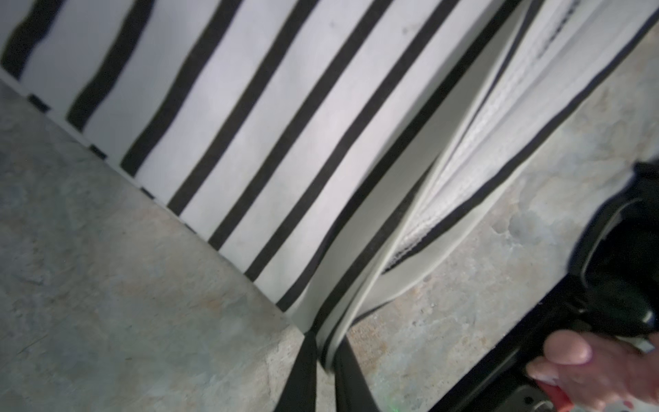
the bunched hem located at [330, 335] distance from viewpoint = 9.0 cm.
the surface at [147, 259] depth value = 9.5 cm.
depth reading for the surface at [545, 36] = 8.6 cm.
